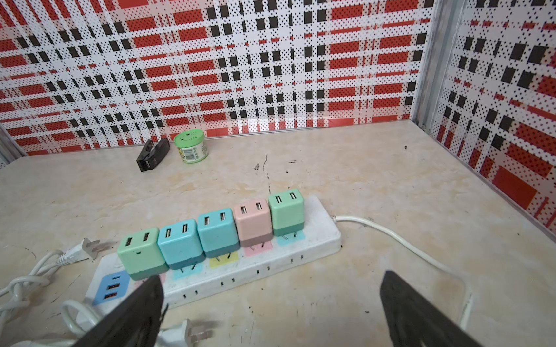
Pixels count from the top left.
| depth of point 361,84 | 56.9 cm |
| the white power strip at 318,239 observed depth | 27.0 cm |
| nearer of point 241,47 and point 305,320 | point 305,320 |
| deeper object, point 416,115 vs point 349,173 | point 416,115 |
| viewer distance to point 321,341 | 21.9 cm |
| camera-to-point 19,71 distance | 53.8 cm |
